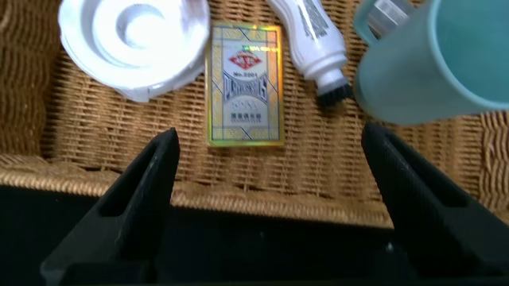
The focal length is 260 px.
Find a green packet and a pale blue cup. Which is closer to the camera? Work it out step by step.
Green packet: at (242, 55), depth ≈ 20.4 cm
Pale blue cup: at (433, 71), depth ≈ 13.6 cm
Depths: 13.6 < 20.4
Answer: pale blue cup
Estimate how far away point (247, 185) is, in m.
0.215
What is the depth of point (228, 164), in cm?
21.5
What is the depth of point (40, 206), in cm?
20.5
